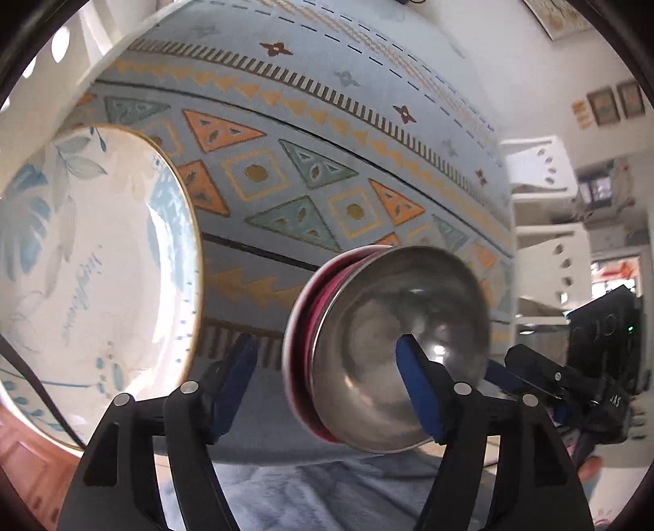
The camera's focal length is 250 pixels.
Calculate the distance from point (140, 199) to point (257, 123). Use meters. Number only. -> 0.131
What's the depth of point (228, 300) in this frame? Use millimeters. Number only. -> 173
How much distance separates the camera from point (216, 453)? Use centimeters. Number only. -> 14.8
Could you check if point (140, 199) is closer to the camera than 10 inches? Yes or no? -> yes
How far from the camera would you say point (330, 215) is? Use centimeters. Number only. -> 21.8
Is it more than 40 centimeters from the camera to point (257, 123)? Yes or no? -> no
